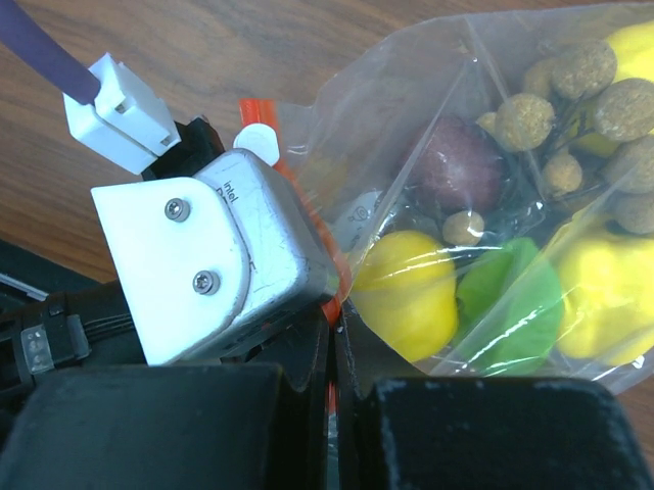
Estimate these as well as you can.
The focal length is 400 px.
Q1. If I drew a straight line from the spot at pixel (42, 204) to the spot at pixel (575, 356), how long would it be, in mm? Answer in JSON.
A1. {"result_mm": 338}

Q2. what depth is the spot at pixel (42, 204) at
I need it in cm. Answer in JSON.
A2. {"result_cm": 26.8}

